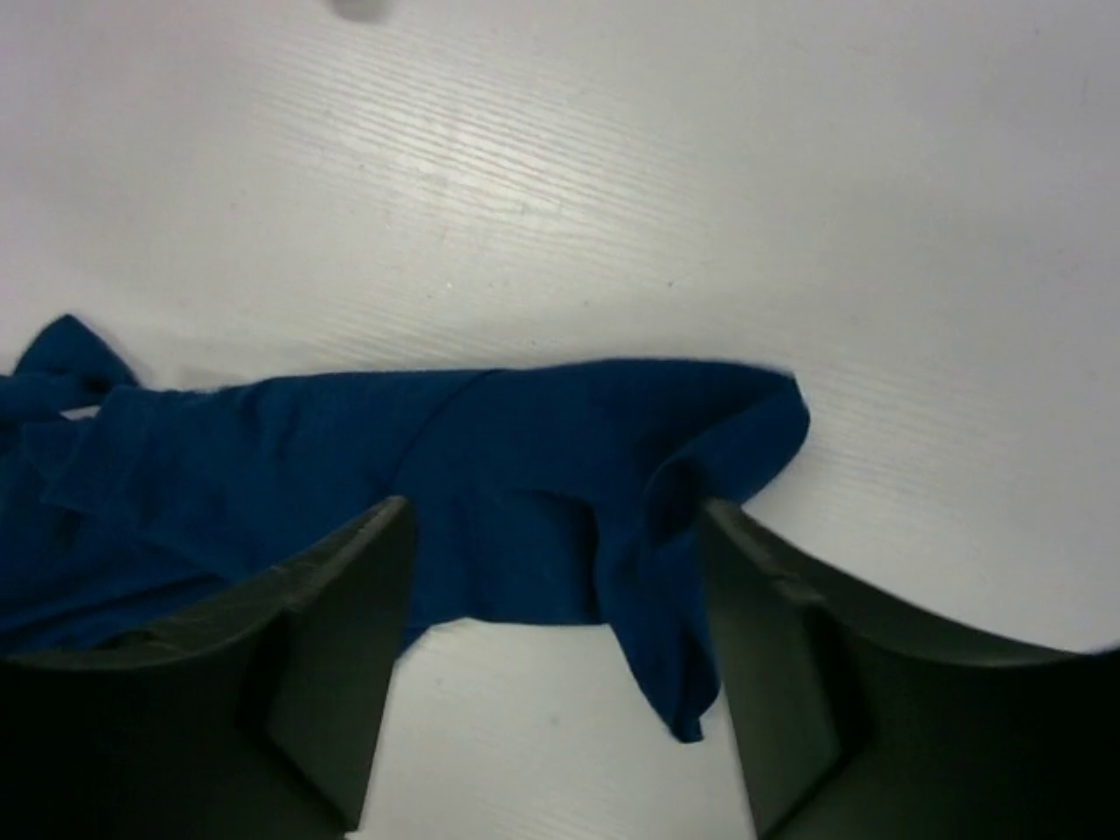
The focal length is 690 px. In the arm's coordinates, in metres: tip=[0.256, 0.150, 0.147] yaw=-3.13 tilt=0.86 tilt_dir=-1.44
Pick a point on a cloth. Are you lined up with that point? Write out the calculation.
Cloth: pixel (557, 482)
Where the gripper would land if it went straight down: (602, 468)
Offset right in the picture ≈ -0.019 m
Offset up in the picture ≈ -0.006 m
Picture right, in the arm's axes = (cos(yaw), sin(yaw)) = (cos(-3.13), sin(-3.13)) = (-1.000, -0.012)
Picture up, in the arm's axes = (-sin(yaw), cos(yaw)) = (0.012, -1.000)
Move = offset right · picture right + offset up · picture up = -0.019 · (-1.000, -0.012) + (-0.006) · (0.012, -1.000) = (0.019, 0.006) m
Goal = tip + move = (0.256, 0.150) + (0.019, 0.006) = (0.275, 0.156) m
Distance to move = √(0.019² + 0.006²) = 0.01992 m
Lined up (within 0.02 m)? 0.01992 < 0.02, so yes
